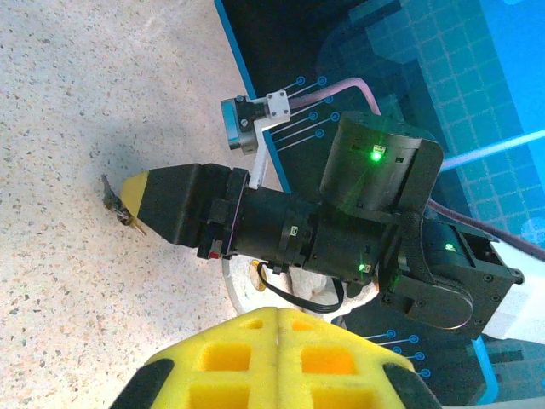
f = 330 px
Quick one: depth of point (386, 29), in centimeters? Approx. 58.9 cm.
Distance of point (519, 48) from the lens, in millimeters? Approx. 525 mm.
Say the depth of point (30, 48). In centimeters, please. Approx. 24.9 cm.
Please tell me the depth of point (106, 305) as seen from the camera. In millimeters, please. Approx. 238 mm.
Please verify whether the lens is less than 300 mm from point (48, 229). Yes.
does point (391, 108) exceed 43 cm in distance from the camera Yes.
